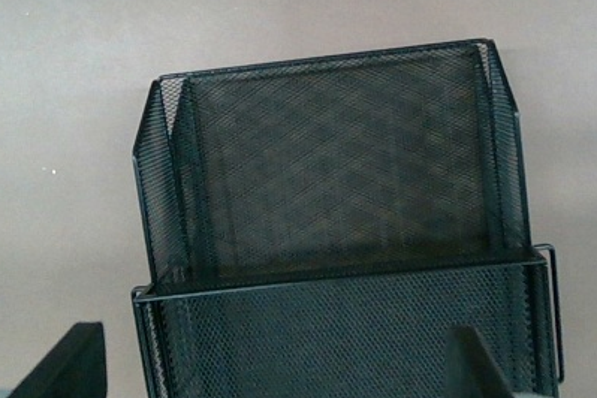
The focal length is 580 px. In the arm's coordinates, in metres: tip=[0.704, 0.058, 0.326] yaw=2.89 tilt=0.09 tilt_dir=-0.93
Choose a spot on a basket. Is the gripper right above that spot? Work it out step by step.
Basket: at (334, 201)
Where the gripper would land: (331, 178)
Offset right in the image ≈ 0.002 m
Offset up in the image ≈ -0.019 m
Image right, in the arm's axes = (cos(yaw), sin(yaw)) = (cos(2.89), sin(2.89)) = (-0.969, 0.249)
Image up, in the arm's axes = (-sin(yaw), cos(yaw)) = (-0.249, -0.969)
Move = offset right × image right + offset up × image up = 0.002 × (-0.969, 0.249) + (-0.019) × (-0.249, -0.969) = (0.003, 0.019) m
Target = tip + move = (0.704, 0.058) + (0.003, 0.019) = (0.707, 0.077) m
Distance to move = √(0.003² + 0.019²) = 0.019 m
Lined up (within 0.02 m)? 0.019 < 0.02, so yes
